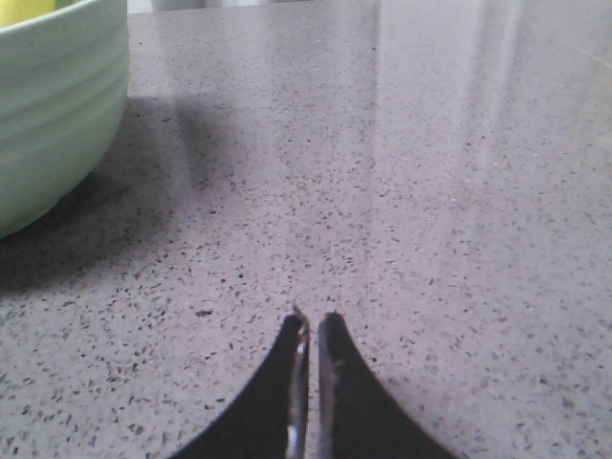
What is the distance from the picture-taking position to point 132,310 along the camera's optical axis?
179 millimetres

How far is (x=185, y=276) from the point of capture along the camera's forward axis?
0.193 m

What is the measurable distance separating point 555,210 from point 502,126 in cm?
8.9

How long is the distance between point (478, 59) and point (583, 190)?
0.635 ft

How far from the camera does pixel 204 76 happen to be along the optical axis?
0.381 meters

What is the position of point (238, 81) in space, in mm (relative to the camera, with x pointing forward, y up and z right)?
(370, 109, -56)

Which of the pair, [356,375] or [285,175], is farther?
[285,175]

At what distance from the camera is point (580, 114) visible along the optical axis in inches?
11.78

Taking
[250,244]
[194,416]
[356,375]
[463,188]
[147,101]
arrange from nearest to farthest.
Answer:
1. [356,375]
2. [194,416]
3. [250,244]
4. [463,188]
5. [147,101]

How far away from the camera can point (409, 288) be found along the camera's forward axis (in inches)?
7.21

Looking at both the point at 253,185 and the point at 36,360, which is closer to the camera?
the point at 36,360

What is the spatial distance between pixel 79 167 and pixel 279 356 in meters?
0.153

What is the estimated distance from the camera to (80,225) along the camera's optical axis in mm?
224

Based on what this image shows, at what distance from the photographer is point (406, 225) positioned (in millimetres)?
215

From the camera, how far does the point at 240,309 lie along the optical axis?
0.178 m

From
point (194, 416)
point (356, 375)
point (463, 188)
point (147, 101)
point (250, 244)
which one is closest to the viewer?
point (356, 375)

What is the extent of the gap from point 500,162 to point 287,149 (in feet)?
0.392

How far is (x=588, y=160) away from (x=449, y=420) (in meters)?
0.182

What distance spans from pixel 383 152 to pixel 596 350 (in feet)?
0.491

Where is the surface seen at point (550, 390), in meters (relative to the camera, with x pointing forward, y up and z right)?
(0.146, -0.053, 0.074)

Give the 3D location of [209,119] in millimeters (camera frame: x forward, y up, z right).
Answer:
(316, 68, -67)

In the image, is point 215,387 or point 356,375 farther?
point 215,387

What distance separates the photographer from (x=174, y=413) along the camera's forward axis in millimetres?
144
